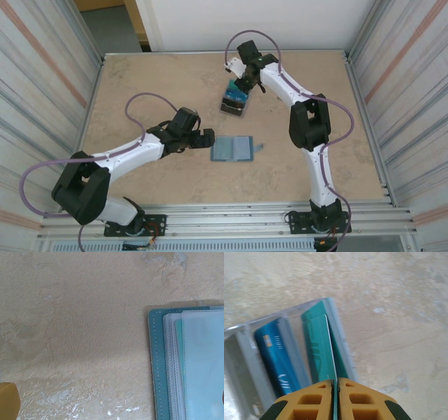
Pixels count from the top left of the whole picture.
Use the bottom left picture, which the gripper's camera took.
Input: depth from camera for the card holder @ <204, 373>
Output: 0.166 metres
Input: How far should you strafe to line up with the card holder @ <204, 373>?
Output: right by 0.069 metres
